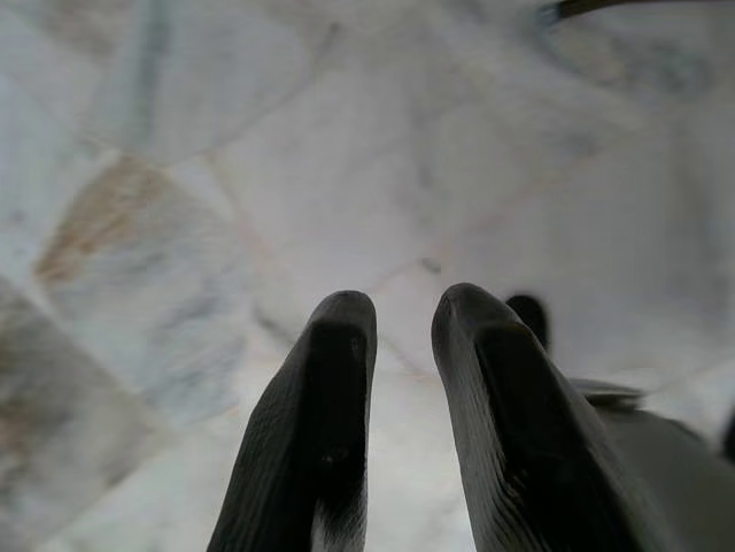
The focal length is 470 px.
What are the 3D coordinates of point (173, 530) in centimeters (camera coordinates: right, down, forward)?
(-35.0, 44.4, 82.9)

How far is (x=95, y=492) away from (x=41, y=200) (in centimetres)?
55.9

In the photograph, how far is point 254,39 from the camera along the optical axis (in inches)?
32.16

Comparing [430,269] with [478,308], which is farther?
[430,269]

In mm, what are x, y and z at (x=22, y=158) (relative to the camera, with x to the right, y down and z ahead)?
(-672, -238, 892)

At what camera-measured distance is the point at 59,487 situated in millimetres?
881

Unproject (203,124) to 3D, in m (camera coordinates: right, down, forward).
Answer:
(-0.297, -0.278, 0.825)

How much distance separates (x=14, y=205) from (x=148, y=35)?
417 millimetres

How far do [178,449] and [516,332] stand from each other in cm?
87.8

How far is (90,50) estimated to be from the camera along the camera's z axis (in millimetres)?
870

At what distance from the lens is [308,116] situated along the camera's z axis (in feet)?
2.553

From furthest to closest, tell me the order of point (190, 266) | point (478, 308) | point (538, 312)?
point (190, 266) → point (538, 312) → point (478, 308)

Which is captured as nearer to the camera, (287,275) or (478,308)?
(478,308)

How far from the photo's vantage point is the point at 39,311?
0.884m

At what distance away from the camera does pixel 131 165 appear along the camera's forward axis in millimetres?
848

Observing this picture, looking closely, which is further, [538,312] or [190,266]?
[190,266]

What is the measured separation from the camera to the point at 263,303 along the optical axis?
75.3cm

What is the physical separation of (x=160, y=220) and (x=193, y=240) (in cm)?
8.1

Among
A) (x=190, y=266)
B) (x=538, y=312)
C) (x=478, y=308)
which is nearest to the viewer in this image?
(x=478, y=308)

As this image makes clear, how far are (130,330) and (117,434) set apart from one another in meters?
0.193

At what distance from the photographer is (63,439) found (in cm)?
87.8

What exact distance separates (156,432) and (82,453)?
0.556 ft

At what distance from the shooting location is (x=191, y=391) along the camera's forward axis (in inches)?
31.81
